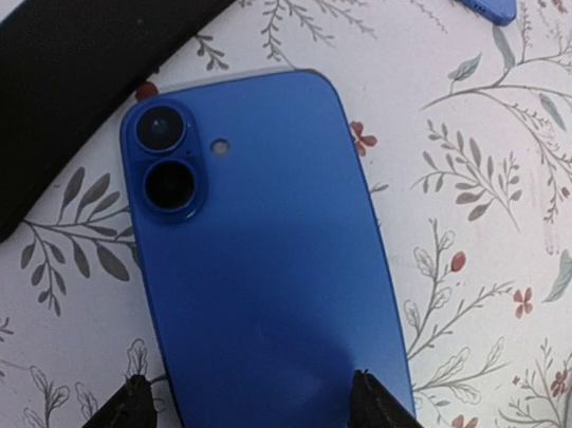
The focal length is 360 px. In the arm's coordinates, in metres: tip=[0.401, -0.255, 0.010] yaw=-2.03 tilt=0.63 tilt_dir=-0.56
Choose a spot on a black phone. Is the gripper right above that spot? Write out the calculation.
Black phone: at (69, 55)
Going straight down, the gripper lands at: (251, 393)
Error right in the picture ≈ -0.064 m
Error up in the picture ≈ 0.108 m
Picture right, in the arm's axes = (cos(yaw), sin(yaw)) = (cos(-2.03), sin(-2.03)) = (-0.443, -0.896)
Picture up, in the arm's axes = (-sin(yaw), cos(yaw)) = (0.896, -0.443)
Move = error right · picture right + error up · picture up = -0.064 · (-0.443, -0.896) + 0.108 · (0.896, -0.443) = (0.125, 0.010) m
New position = tip + move = (0.401, -0.255) + (0.125, 0.010) = (0.526, -0.245) m
Length of the move = √(0.125² + 0.010²) = 0.125 m
Lined up (within 0.02 m)? 0.125 ≥ 0.02, so no
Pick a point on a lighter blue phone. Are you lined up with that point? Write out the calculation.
Lighter blue phone: at (271, 298)
Going straight down, the gripper lands at: (251, 393)
Error right in the picture ≈ 0.005 m
Error up in the picture ≈ 0.028 m
Picture right, in the arm's axes = (cos(yaw), sin(yaw)) = (cos(-2.03), sin(-2.03)) = (-0.443, -0.896)
Picture up, in the arm's axes = (-sin(yaw), cos(yaw)) = (0.896, -0.443)
Move = error right · picture right + error up · picture up = 0.005 · (-0.443, -0.896) + 0.028 · (0.896, -0.443) = (0.023, -0.017) m
New position = tip + move = (0.401, -0.255) + (0.023, -0.017) = (0.424, -0.272) m
Length of the move = √(0.023² + (-0.017)²) = 0.029 m
Lined up (within 0.02 m)? 0.029 ≥ 0.02, so no
